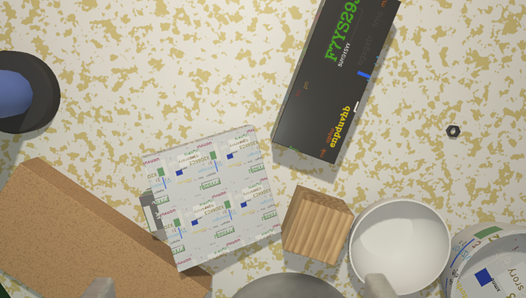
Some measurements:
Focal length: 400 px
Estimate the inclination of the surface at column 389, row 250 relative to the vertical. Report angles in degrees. 90
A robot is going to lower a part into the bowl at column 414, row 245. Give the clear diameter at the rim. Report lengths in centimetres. 10.7
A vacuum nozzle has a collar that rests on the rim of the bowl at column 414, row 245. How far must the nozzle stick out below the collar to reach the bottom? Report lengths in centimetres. 4.8
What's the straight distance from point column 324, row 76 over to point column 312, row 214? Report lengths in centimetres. 14.2
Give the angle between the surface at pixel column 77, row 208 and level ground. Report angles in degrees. 0
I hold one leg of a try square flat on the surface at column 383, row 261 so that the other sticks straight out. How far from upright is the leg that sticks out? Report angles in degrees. 51
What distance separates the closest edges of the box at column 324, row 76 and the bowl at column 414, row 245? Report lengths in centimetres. 6.3
